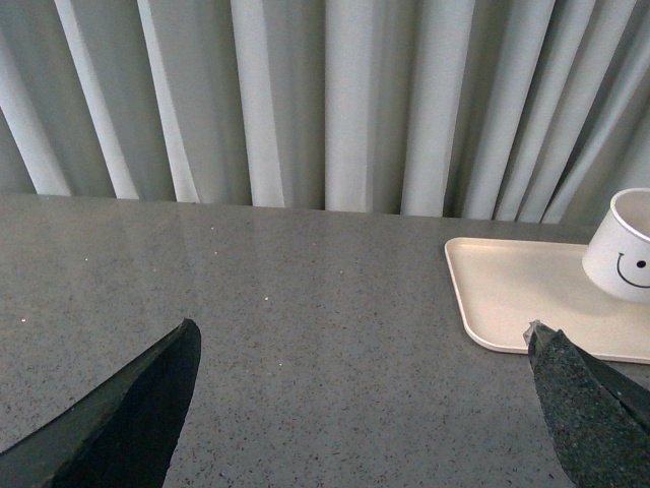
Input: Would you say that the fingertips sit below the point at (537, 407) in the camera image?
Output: no
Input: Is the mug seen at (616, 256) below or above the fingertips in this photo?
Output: above
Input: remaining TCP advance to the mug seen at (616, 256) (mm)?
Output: about 255 millimeters
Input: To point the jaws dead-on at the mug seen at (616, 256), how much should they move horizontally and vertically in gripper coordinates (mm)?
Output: right by 274 millimeters, down by 130 millimeters
